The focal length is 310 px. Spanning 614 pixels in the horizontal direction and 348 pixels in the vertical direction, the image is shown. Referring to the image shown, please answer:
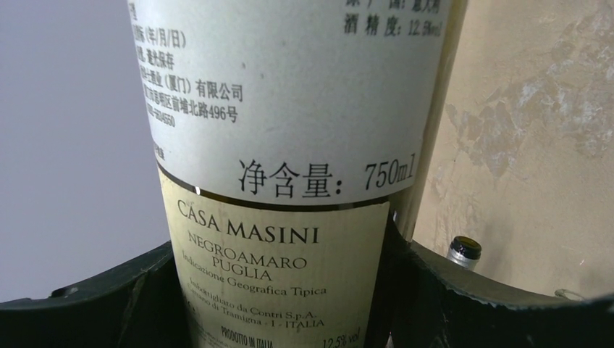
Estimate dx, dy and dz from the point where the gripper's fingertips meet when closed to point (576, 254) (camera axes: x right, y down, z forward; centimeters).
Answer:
(24.2, 4.4, 12.4)

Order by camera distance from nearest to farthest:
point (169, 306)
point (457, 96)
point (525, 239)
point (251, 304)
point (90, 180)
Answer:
1. point (251, 304)
2. point (169, 306)
3. point (525, 239)
4. point (457, 96)
5. point (90, 180)

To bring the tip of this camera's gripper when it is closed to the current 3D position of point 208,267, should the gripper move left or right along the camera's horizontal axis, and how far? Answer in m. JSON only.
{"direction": "left", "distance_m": 0.017}

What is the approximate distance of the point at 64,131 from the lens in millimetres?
548

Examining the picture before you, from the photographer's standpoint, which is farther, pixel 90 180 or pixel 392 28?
pixel 90 180

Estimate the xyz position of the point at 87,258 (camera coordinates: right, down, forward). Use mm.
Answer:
(-414, 150, 567)

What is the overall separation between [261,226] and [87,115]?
0.647 metres

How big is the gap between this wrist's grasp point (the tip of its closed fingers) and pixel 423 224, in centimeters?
32.4

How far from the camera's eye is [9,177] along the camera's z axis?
0.518m

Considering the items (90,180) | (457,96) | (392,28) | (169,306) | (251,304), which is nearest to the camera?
(392,28)

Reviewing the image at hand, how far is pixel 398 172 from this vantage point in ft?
0.229

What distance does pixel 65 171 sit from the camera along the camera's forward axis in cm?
55.0

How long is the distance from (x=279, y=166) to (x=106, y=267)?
668 millimetres

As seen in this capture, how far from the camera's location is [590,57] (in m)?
0.270

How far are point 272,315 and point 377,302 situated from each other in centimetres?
3.2

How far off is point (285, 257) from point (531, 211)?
1.069 feet

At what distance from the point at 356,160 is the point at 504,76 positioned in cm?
35.6

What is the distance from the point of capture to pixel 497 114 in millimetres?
341

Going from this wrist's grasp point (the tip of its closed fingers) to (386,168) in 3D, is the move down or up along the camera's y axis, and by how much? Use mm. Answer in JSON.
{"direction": "up", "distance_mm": 26}

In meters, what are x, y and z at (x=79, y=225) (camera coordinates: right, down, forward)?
(-0.424, 0.088, 0.560)

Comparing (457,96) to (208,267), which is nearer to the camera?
(208,267)

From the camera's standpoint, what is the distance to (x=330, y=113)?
57mm

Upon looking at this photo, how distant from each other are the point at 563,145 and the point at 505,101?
76 mm

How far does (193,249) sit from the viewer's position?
77 mm

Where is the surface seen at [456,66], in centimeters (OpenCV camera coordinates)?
(18.3, -13.9, 39.0)

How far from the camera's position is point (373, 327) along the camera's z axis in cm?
9.4
